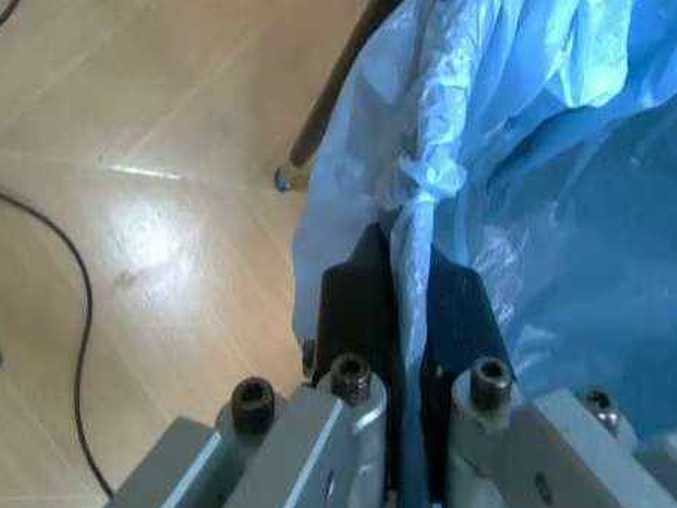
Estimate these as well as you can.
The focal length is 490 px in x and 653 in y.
* **viewer distance to the spot at pixel <155, 0>:** 84.1cm.
* **the spot at pixel <23, 409> ↔ the spot at pixel <78, 312> distance:** 13.4cm.
* **Distance (the spot at pixel <144, 225>, the spot at pixel <6, 125>):** 23.5cm.
* **camera depth of the spot at pixel <144, 225>:** 81.3cm.
